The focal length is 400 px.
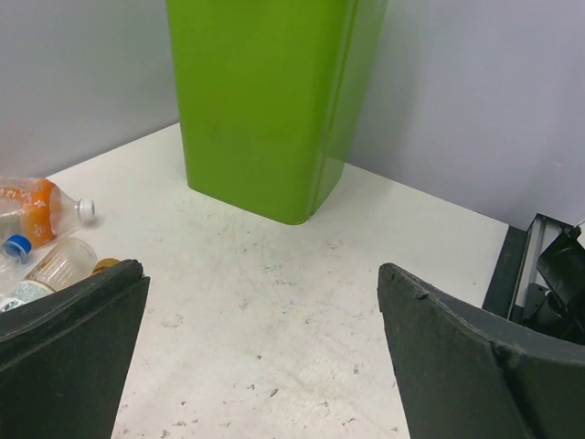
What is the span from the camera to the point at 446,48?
27.43 inches

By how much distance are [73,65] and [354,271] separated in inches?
22.31

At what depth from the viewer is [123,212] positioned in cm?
61.6

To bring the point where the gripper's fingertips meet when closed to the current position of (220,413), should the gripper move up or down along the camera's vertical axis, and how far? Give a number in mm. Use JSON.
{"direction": "down", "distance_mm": 173}

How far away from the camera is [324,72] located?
0.480 m

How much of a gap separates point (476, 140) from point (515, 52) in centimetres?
15.3

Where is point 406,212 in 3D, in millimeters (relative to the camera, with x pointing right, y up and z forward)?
(200, 12, 708)

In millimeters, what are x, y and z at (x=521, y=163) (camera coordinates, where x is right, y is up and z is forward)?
(404, 99, 716)

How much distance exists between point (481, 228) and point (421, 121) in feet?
0.758

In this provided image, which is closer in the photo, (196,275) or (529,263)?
(196,275)

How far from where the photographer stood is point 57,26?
1.945ft

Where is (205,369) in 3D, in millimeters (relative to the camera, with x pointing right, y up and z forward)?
(-95, -162, 421)

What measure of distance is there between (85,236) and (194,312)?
0.219 m

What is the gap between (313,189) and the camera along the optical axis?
60.7cm

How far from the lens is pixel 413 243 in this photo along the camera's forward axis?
0.640 metres

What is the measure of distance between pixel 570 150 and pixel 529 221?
0.145m

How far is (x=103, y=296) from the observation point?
110 mm

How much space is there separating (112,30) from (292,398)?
66.4 cm

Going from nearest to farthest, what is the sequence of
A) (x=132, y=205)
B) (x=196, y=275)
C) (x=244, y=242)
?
(x=196, y=275)
(x=244, y=242)
(x=132, y=205)

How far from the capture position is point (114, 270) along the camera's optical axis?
0.408 feet

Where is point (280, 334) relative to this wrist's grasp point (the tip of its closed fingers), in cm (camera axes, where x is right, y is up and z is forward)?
(-0.2, -11.8, 31.9)

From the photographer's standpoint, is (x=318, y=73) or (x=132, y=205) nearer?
(x=318, y=73)

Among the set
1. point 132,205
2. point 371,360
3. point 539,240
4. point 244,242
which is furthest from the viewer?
point 539,240

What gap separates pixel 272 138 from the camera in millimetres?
554

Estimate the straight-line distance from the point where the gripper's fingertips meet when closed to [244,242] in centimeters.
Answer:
44.7

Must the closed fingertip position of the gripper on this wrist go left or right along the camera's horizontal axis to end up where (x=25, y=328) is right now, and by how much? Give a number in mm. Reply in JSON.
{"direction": "left", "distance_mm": 43}

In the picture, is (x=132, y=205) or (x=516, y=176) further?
(x=516, y=176)
